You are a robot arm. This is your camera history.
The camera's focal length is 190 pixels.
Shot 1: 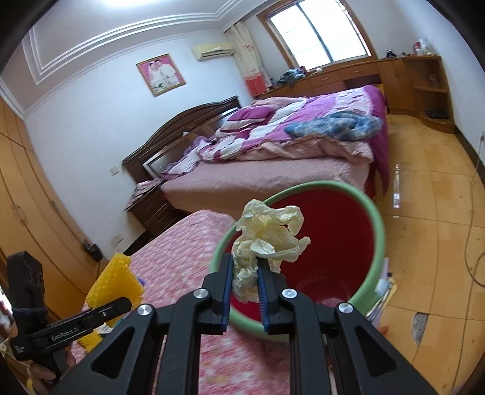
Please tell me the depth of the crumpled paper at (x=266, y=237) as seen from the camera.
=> 0.12 m
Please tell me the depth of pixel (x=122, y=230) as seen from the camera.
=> 1.92 m
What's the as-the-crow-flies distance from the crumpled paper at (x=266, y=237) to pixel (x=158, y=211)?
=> 1.99 m
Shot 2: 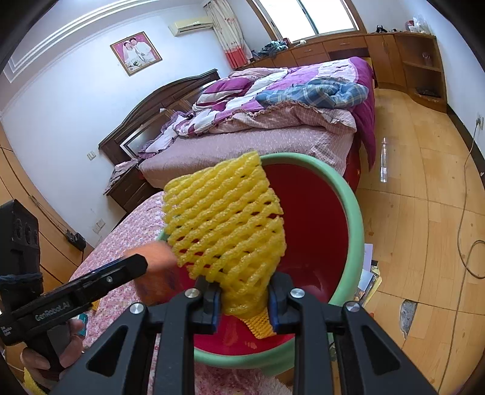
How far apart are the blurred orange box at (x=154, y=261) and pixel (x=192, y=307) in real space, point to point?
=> 0.10 m
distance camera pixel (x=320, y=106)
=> 0.44 m
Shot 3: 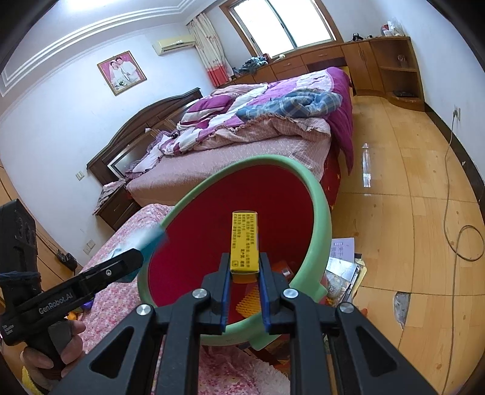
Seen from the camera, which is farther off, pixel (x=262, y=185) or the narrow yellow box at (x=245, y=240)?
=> pixel (x=262, y=185)
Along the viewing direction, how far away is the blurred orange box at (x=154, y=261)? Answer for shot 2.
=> 0.15 m
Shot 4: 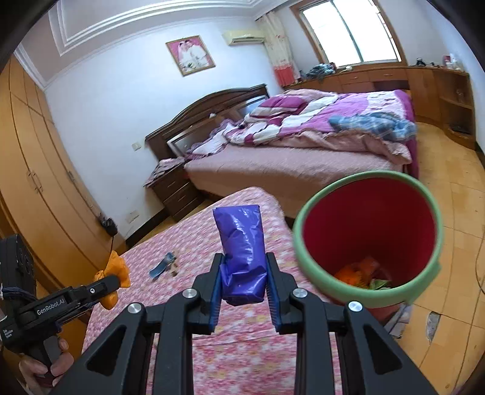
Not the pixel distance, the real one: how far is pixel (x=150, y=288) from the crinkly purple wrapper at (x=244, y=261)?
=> 0.34 m
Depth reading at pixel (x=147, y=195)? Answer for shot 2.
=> 1.81 m
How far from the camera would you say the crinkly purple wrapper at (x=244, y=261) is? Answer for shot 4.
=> 0.10 m
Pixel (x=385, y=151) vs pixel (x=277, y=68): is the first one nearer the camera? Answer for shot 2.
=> yes
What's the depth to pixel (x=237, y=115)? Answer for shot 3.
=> 0.68 m
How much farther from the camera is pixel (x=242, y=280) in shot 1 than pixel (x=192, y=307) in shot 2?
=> 0.03 m
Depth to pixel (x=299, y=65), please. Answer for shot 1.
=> 2.50 m
